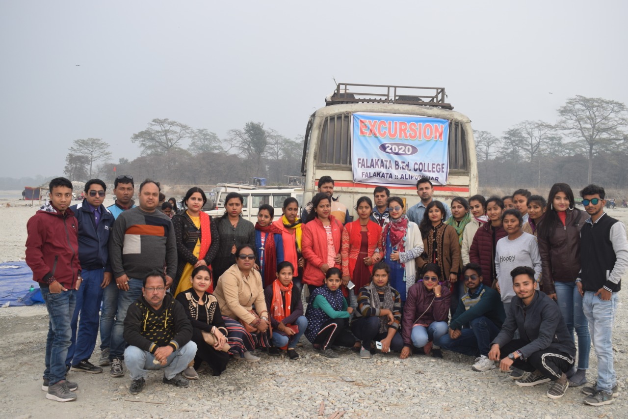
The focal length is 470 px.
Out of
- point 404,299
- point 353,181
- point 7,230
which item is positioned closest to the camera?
point 404,299

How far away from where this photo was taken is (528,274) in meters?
4.25

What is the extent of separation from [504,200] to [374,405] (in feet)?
10.2

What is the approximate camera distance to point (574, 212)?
169 inches

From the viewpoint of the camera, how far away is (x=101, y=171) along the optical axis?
6391 centimetres

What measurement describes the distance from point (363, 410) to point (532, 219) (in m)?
2.79

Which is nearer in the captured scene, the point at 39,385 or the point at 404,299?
the point at 39,385

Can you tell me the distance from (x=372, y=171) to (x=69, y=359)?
499 centimetres

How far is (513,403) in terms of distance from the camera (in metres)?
3.90

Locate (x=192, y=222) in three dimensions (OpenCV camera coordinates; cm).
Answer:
(-130, 14, 501)

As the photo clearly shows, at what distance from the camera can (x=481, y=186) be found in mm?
48469

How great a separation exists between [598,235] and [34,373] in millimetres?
5268

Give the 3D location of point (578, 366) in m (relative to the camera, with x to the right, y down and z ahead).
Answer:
(2.43, 1.44, 4.28)

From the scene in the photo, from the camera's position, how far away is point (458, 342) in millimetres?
5023

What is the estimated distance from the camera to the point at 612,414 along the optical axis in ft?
12.1

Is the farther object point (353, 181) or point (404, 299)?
point (353, 181)

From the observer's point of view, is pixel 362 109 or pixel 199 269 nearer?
pixel 199 269

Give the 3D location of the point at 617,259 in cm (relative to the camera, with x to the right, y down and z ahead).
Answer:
(252, 41, 387)

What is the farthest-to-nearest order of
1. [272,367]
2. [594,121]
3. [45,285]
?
[594,121] > [272,367] > [45,285]

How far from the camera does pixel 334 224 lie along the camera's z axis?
560 cm

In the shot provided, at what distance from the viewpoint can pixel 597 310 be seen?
396 centimetres

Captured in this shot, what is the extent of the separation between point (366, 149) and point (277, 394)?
4.56 metres

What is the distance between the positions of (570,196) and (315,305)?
2.81 metres
